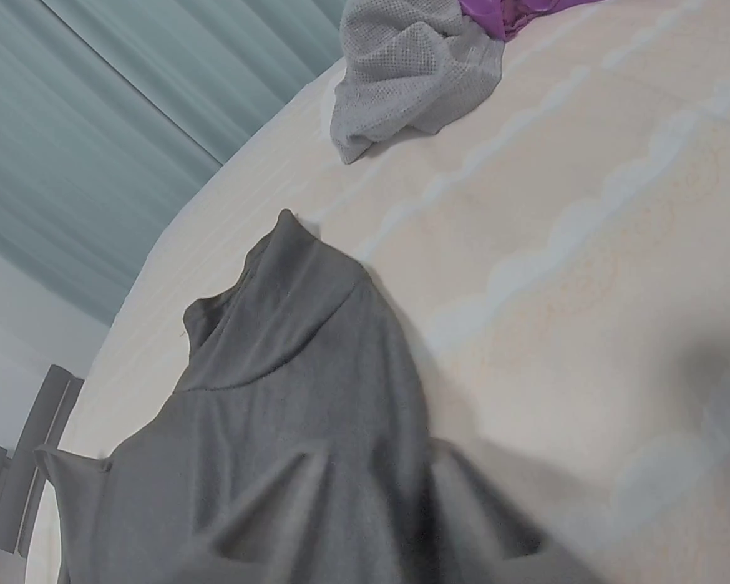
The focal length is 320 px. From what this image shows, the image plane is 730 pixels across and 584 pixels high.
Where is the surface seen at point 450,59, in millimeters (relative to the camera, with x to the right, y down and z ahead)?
(55, -148, 174)

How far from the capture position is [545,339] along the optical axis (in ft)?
0.298

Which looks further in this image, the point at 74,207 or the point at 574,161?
the point at 74,207

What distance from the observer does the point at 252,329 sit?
186 mm

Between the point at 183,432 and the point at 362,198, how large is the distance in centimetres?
19.1

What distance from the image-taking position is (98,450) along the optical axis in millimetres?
322

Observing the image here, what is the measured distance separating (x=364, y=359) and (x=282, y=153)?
0.439 meters

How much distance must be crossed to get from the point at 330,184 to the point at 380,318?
6.68 inches

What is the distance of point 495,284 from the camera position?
0.113 m

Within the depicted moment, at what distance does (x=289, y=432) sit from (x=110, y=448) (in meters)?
0.323

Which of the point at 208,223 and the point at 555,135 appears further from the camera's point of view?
the point at 208,223

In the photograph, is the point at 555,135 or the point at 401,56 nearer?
the point at 555,135

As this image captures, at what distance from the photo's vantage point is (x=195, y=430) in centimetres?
17.5

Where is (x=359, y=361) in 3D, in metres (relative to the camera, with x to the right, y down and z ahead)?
(-0.002, 0.027, 0.125)

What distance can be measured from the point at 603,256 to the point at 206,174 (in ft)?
5.417

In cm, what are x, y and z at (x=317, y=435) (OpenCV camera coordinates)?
(-1.8, 5.4, 11.6)

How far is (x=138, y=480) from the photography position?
17.7cm

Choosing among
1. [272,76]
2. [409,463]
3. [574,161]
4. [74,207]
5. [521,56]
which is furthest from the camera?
[74,207]

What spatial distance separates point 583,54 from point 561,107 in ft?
0.211

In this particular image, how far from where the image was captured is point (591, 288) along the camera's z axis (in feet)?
0.290

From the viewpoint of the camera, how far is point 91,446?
356 millimetres

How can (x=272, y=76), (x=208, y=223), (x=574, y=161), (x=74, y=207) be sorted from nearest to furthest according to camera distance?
1. (x=574, y=161)
2. (x=208, y=223)
3. (x=272, y=76)
4. (x=74, y=207)

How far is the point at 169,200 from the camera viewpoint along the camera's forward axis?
1465 millimetres
